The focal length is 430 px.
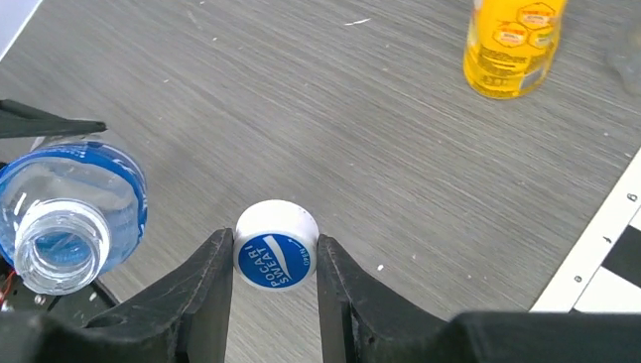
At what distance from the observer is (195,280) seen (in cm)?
9.6

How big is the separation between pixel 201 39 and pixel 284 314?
0.32 metres

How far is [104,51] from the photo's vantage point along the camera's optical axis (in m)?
0.52

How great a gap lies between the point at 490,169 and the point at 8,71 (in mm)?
618

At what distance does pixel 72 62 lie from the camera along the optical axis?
52.8cm

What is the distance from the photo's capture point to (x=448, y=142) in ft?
1.26

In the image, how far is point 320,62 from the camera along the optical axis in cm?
43.4

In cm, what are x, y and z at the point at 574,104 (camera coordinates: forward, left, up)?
(36.6, -20.4, 6.2)

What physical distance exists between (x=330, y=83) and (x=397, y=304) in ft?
1.19

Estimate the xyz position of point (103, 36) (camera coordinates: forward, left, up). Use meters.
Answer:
(0.524, 0.275, 0.184)

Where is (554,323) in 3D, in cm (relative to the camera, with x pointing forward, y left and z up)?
(3.6, -1.9, -1.1)

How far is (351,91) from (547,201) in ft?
0.63

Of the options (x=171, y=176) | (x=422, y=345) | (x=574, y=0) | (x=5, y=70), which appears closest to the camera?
(x=422, y=345)

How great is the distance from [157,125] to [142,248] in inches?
5.41

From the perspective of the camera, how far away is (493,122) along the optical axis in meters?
0.38

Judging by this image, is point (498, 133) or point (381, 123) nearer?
point (498, 133)

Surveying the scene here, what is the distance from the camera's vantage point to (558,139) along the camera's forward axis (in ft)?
1.19

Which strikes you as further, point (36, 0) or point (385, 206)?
point (36, 0)

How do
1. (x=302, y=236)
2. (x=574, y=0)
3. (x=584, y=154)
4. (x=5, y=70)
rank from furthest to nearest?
(x=5, y=70)
(x=574, y=0)
(x=584, y=154)
(x=302, y=236)

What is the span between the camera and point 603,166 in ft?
1.15

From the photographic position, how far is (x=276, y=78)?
0.44 meters

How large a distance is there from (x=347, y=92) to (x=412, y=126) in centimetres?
7.1

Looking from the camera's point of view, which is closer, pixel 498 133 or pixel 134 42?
pixel 498 133
